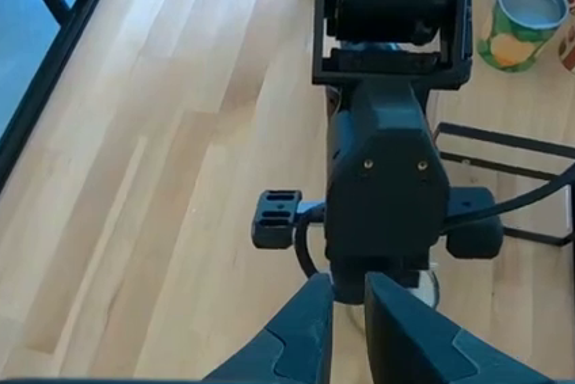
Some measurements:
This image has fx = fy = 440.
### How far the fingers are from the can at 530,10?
16.6 in

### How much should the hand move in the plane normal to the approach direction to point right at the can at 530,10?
right by 8.0 in, up by 3.9 in

